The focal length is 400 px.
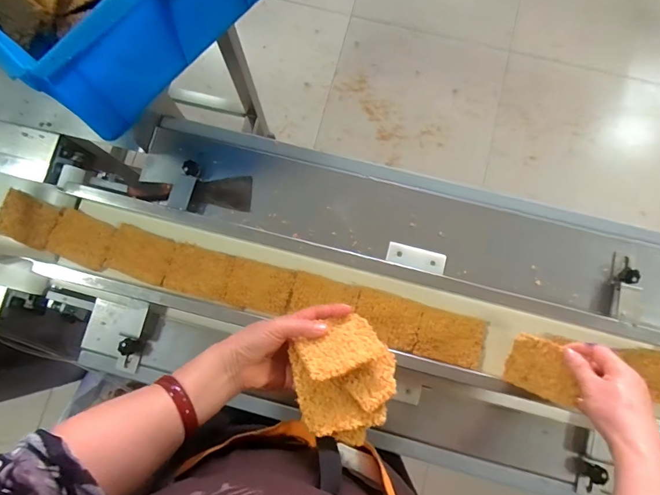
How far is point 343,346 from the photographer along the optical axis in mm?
441

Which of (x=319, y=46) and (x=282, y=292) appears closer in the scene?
(x=282, y=292)

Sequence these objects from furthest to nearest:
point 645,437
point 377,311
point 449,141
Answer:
1. point 449,141
2. point 377,311
3. point 645,437

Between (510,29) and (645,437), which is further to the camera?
(510,29)

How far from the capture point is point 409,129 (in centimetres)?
140.2

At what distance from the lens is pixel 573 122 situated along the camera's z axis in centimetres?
137.8

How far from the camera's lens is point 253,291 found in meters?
0.583

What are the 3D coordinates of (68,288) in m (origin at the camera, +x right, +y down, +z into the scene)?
(-0.380, 0.060, 0.590)

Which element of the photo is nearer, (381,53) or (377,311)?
(377,311)

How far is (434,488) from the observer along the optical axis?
1.170 meters

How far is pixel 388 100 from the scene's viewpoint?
1423mm

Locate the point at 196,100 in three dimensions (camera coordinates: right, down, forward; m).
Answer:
(-0.503, -0.556, 1.524)

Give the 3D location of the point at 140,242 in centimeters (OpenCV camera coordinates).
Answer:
(-27.7, -0.8, 59.2)

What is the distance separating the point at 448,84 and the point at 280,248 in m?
1.141

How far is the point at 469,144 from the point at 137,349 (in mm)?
1228

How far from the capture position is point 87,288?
1.927ft

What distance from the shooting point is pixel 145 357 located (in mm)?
565

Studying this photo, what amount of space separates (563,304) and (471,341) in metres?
0.144

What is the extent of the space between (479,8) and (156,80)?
1350mm

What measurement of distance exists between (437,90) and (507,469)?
124.3 cm

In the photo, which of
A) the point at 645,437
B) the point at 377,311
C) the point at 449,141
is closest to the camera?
the point at 645,437

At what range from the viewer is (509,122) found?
139.9 centimetres

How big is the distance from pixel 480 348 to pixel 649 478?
8.72 inches
